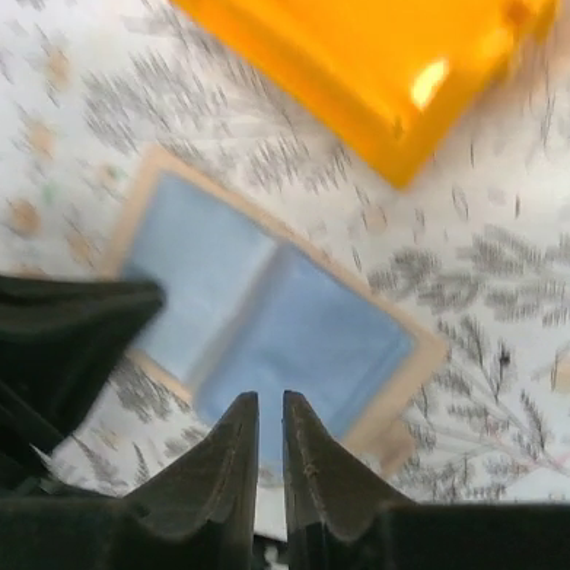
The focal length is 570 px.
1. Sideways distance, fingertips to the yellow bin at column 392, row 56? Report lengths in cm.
4.7 cm right
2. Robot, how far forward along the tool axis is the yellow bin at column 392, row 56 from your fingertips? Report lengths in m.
about 0.141 m
